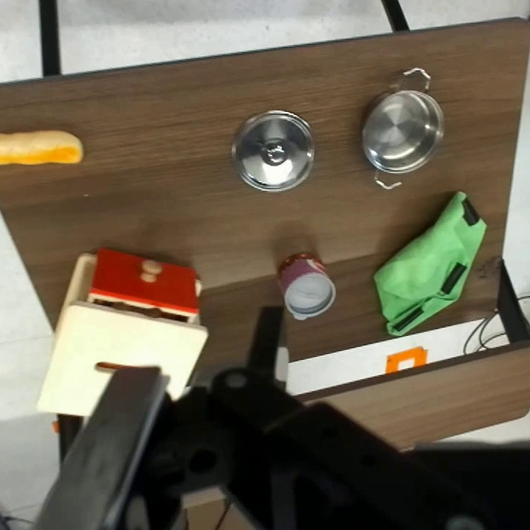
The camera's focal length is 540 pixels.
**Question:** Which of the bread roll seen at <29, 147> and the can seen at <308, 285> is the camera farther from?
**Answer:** It would be the can.

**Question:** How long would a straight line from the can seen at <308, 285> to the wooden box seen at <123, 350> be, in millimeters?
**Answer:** About 235 mm.

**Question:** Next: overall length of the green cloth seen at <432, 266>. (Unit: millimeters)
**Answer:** 204 mm.

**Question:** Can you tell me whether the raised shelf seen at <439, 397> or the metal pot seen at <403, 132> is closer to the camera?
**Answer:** The metal pot is in front.

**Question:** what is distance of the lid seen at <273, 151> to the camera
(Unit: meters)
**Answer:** Close to 0.64 m.

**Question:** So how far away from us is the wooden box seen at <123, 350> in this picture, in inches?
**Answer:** Close to 24 in.

